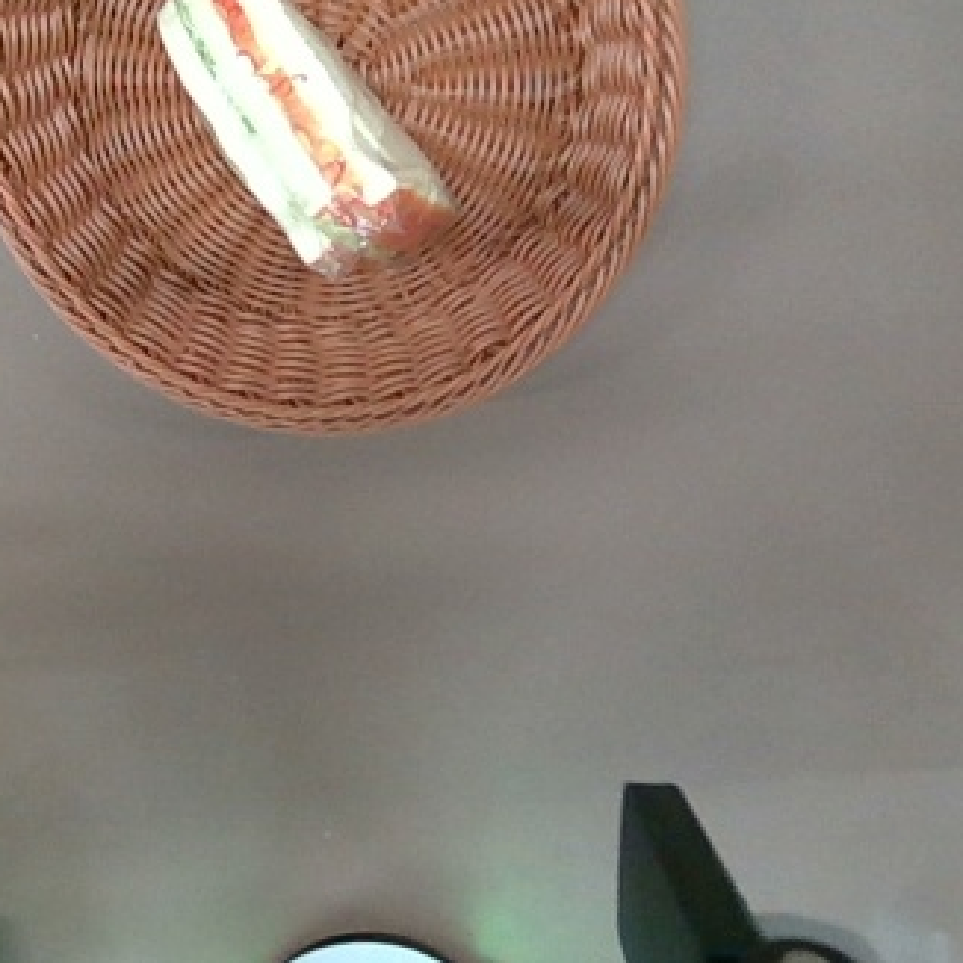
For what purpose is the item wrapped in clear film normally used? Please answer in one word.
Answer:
Eating
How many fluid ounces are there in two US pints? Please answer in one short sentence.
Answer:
There are 32 US fluid ounces in two US pints.
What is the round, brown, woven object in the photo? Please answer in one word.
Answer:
Basket
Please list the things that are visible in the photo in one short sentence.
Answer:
The photo shows a wrapped sandwich in a round wicker basket, a grey surface, a dark angular object, and part of a pale disc with a black rim.
What's the forward offset of the basket near (60, 211) from the fingertips along the tool axis, in inches?
Answer:
14.2
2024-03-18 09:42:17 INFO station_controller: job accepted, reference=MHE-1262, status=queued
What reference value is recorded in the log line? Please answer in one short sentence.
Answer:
The recorded reference is MHE-1262.
Need the left-right offset of the basket near (60, 211) wrt the fingertips. Measure in inches.
Answer:
left by 4.9
